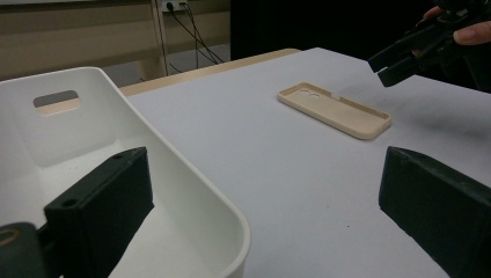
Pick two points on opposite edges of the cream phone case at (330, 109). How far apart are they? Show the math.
Real span ≈ 17.3 cm
Endpoints: (281, 91), (383, 129)
Span in pixels = √((383 - 281)² + (129 - 91)²) = 109 px
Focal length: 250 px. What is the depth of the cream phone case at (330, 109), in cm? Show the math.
Distance = focal length × real span / span in pixels = 250 × 17.3 / 109 = 39.7 cm
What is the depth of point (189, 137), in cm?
33.9
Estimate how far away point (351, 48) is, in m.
1.11
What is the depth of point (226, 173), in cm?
28.3
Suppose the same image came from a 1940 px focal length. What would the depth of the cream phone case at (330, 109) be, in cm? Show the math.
Distance = focal length × real span / span in pixels = 1940 × 17.3 / 109 = 307.9 cm
